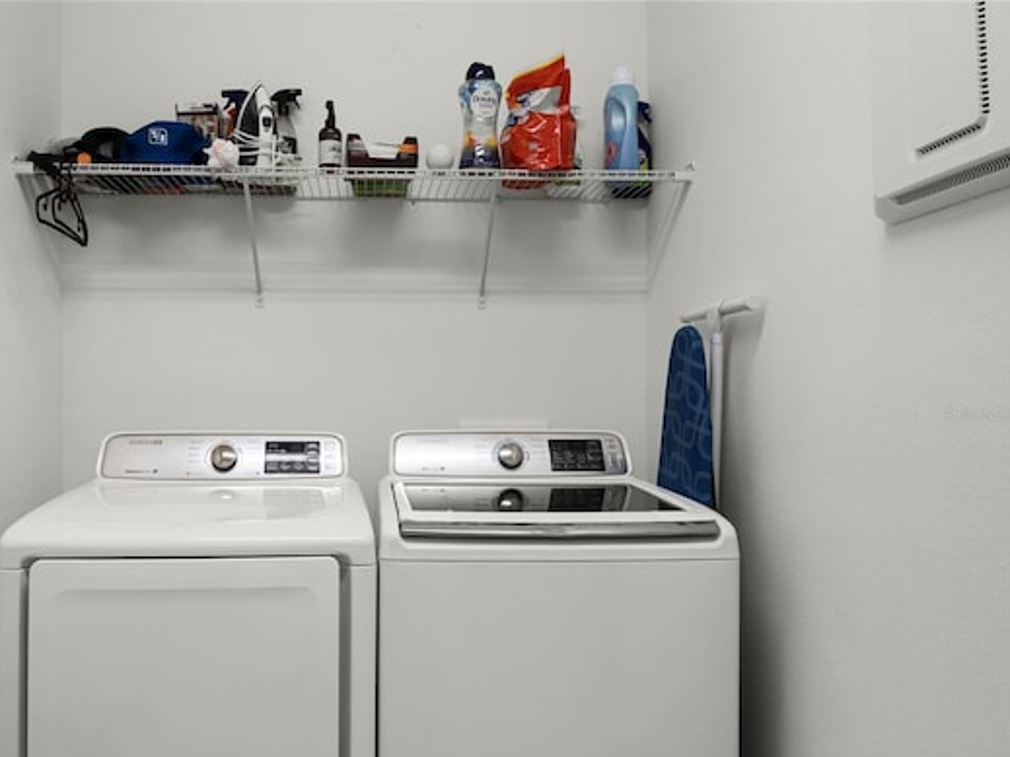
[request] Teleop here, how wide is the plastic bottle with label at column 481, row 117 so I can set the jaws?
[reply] About 0.08 meters.
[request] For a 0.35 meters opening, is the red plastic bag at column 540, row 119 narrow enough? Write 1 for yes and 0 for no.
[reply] 1
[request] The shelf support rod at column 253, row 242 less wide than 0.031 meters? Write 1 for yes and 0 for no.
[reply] 1
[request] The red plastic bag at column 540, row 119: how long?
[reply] About 0.25 meters.
